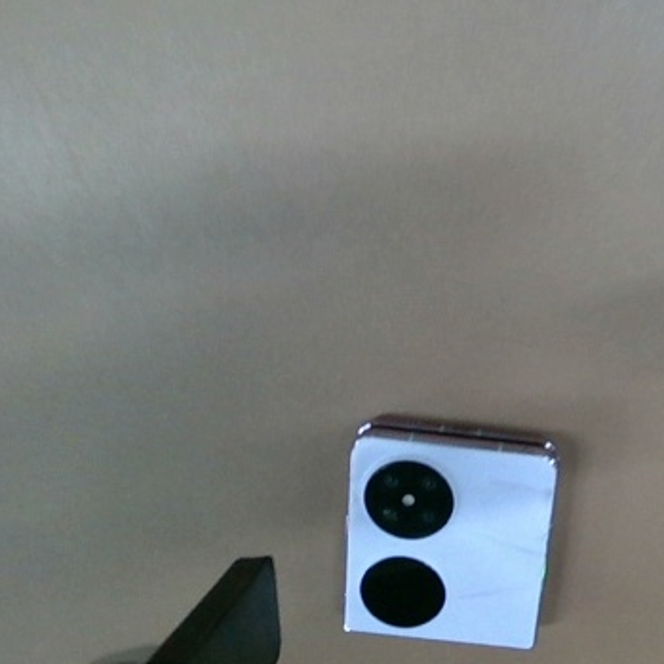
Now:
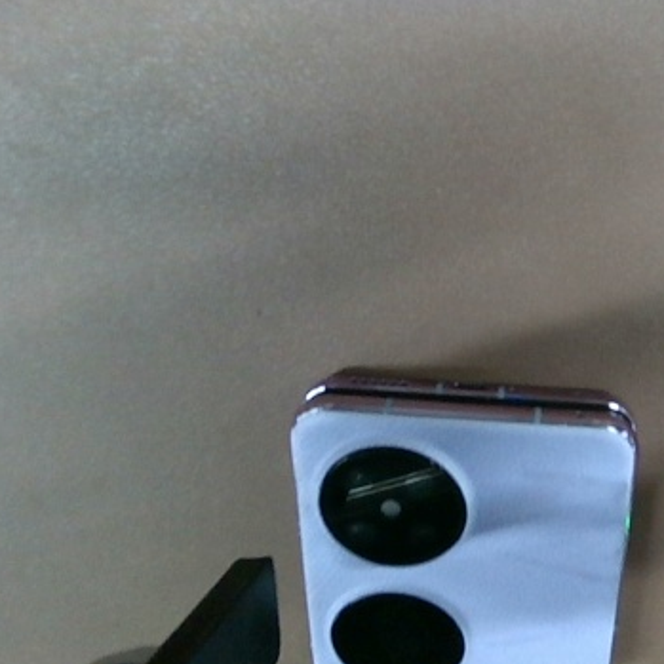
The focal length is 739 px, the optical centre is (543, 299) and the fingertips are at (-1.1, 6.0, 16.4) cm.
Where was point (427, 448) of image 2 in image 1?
[433, 463]
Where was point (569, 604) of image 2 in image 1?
[513, 570]
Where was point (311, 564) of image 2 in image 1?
[353, 535]
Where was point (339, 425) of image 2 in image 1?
[381, 446]
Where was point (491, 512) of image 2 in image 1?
[469, 506]
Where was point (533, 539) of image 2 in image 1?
[494, 524]
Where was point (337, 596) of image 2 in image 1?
[368, 558]
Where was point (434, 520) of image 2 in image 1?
[433, 509]
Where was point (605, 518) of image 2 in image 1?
[538, 513]
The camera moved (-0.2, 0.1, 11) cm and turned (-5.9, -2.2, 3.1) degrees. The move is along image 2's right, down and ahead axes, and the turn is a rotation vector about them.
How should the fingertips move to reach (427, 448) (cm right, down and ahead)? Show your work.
Match in image 1: (433, 463)
Lens distortion: small
Without the rotation = (433, 463) rotated by (5.9, 2.2, -3.1) degrees = (470, 389)
Shift in y = 389 - 448 = -59 px
Pixels from centre = 389 - 299 = 90 px
Depth = (focal length * move down - pixels from centre * move ahead) / shift = (739 * 0.1 - 90 * 11) / (-59) = (73.9 - 990) / (-59) = -916.1 / (-59) = 15.5 cm
Right of the camera = (x - centre x) * depth / focal length = (427 - 543) * 15.5 / 739 = -2.4 cm
Down from the camera = (y - centre y) * depth / focal length = (448 - 299) * 15.5 / 739 = 3.1 cm
Offset = (right, down, depth) - fingertips = (-2.4, 3.1, 15.5) - (-1.1, 6.0, 16.4) = (-1.3, -2.9, -0.9) cm
If I closed now, would that point be between the fingertips? no
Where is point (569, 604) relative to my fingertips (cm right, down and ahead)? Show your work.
Match in image 1: (513, 570)
Lens distortion: small
Without the rotation = (513, 570) rotated by (5.9, 2.2, -3.1) degrees = (554, 487)
Shift in y = 487 - 604 = -117 px
Pixels from centre = 487 - 299 = 188 px
Depth = (focal length * move down - pixels from centre * move ahead) / shift = (739 * 0.1 - 188 * 11) / (-117) = (73.9 - 2068) / (-117) = -1994.1 / (-117) = 17.0 cm
Right of the camera = (x - centre x) * depth / focal length = (569 - 543) * 17.0 / 739 = 0.6 cm
Down from the camera = (y - centre y) * depth / focal length = (604 - 299) * 17.0 / 739 = 7.0 cm
Offset = (right, down, depth) - fingertips = (0.6, 7.0, 17.0) - (-1.1, 6.0, 16.4) = (1.7, 1.0, 0.6) cm
If I closed now, would that point be between the fingertips? maybe
